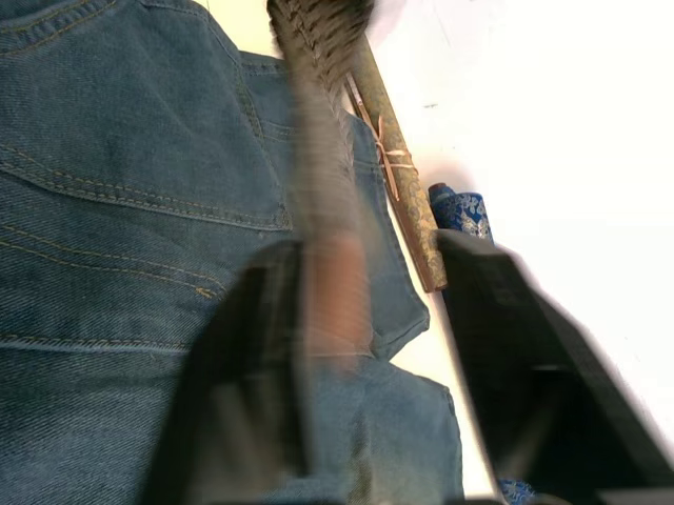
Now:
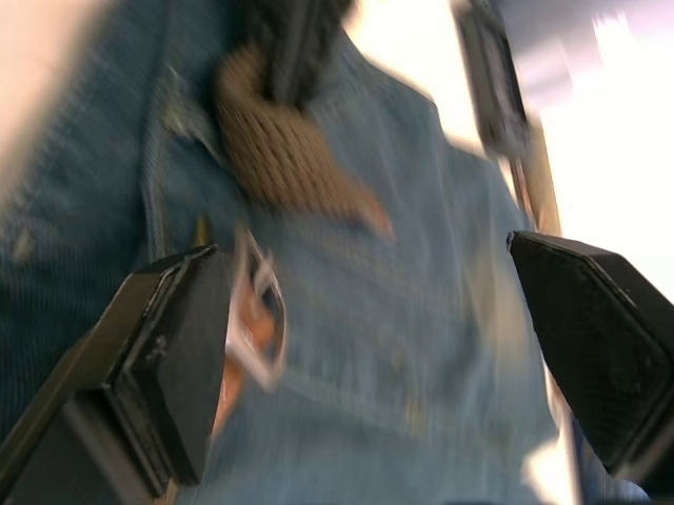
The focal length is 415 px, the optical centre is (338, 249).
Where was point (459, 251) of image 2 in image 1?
[275, 168]
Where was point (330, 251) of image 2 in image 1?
[73, 187]
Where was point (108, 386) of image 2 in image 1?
on the gripper
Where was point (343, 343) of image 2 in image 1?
[114, 282]
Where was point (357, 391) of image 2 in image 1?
[145, 328]
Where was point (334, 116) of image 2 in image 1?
[51, 32]
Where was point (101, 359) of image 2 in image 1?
on the gripper
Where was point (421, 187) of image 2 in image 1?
[211, 106]
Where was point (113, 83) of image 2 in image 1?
out of view
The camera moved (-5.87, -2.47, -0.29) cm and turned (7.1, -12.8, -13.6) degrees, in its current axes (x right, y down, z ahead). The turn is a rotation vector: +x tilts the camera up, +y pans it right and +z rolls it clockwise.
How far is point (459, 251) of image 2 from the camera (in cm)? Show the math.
Match in image 1: (275, 168)
Lens distortion: small
Without the rotation = (275, 168) rotated by (-7.1, 12.8, 13.6) degrees = (382, 219)
Shift in x = 382 - 459 = -77 px
Pixels from centre = 382 - 338 = 44 px
Depth = (focal length * move right - pixels from centre * move ahead) / shift = (415 * (-5.87) - 44 * (-0.29)) / (-77) = (-2436.05 - (-12.76)) / (-77) = -2423.29 / (-77) = 31.5 cm
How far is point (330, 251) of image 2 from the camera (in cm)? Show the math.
Match in image 1: (73, 187)
Lens distortion: small
Without the rotation = (73, 187) rotated by (-7.1, 12.8, 13.6) degrees = (204, 199)
Shift in x = 204 - 330 = -126 px
Pixels from centre = 204 - 338 = -134 px
Depth = (focal length * move right - pixels from centre * move ahead) / shift = (415 * (-5.87) - (-134) * (-0.29)) / (-126) = (-2436.05 - 38.86) / (-126) = -2474.91 / (-126) = 19.6 cm
